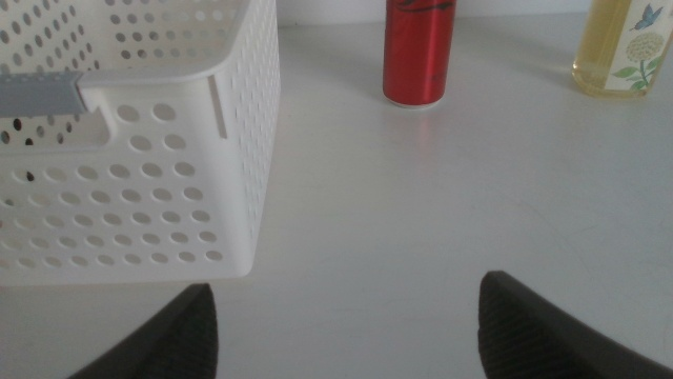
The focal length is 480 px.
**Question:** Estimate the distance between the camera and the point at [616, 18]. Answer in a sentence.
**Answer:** The camera sees the point at [616, 18] at a depth of 395 mm.

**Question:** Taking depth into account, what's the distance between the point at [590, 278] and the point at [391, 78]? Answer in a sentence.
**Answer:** The Euclidean distance from the point at [590, 278] to the point at [391, 78] measures 231 mm.

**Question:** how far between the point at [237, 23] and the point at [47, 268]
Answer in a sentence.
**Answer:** Measured in 3D, the distance from the point at [237, 23] to the point at [47, 268] is 182 mm.

